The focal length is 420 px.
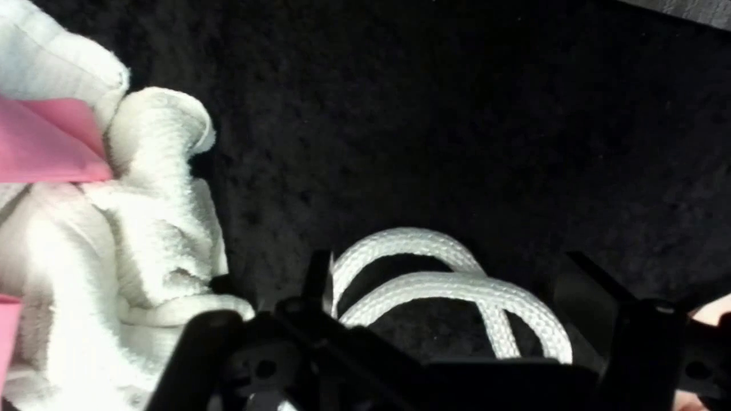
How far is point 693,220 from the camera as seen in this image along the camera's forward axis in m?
0.23

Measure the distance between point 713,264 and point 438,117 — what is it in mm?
174

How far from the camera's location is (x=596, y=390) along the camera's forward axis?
3.09 inches

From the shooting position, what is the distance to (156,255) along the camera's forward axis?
0.19 m

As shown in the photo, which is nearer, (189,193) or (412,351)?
(189,193)

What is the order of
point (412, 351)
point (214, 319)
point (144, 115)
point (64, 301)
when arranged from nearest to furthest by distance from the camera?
point (214, 319), point (64, 301), point (144, 115), point (412, 351)

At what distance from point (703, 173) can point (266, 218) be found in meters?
0.24

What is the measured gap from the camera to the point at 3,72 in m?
0.20

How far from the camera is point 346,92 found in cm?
21.7

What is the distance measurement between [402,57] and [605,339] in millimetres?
154

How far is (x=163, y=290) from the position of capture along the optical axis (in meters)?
0.20

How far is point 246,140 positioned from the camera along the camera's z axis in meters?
0.23

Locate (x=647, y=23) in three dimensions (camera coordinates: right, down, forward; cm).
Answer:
(13.7, -9.1, 20.6)

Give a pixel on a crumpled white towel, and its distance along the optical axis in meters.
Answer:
(156, 240), 0.190 meters

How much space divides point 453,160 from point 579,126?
67 mm

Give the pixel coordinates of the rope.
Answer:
(428, 283)

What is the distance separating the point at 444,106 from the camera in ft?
0.72

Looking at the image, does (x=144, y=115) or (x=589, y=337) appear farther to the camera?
(x=144, y=115)

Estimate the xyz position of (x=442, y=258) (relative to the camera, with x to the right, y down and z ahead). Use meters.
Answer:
(0.042, 0.028, 0.232)
